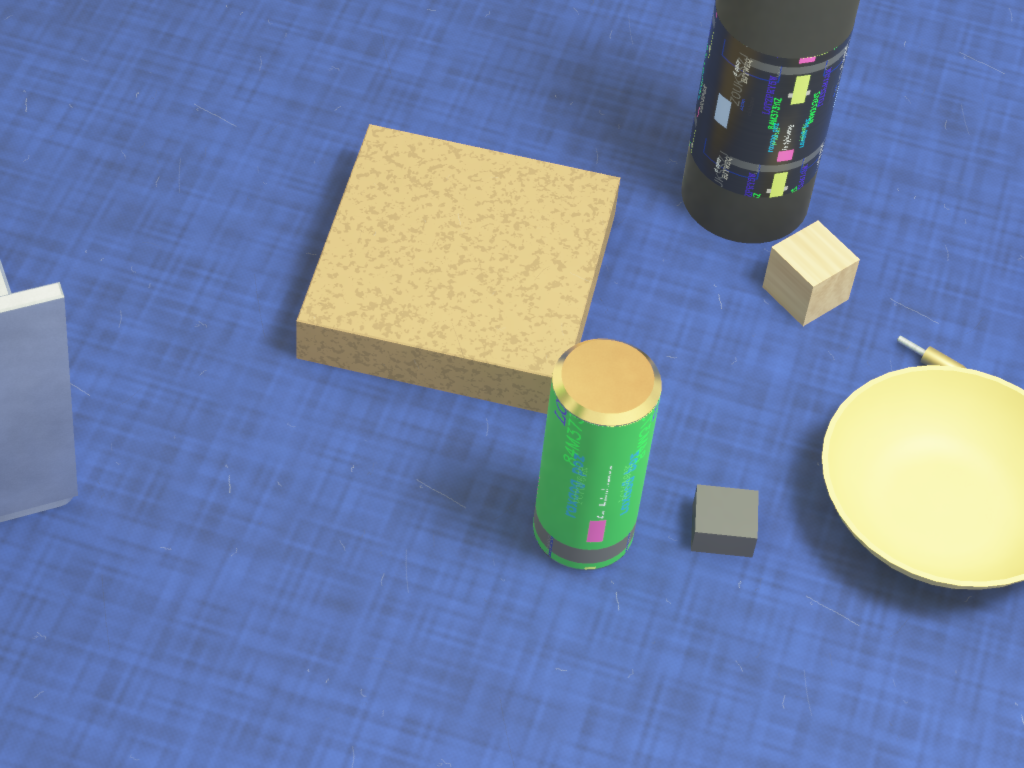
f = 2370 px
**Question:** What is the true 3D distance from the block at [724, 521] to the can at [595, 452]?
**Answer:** 0.12 meters

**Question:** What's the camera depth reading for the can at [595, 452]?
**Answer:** 1.14 meters

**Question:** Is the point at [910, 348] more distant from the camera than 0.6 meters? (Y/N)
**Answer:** Y

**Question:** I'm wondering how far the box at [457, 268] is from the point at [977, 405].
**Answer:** 0.29 meters

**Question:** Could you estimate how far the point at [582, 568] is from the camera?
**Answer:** 1.22 meters

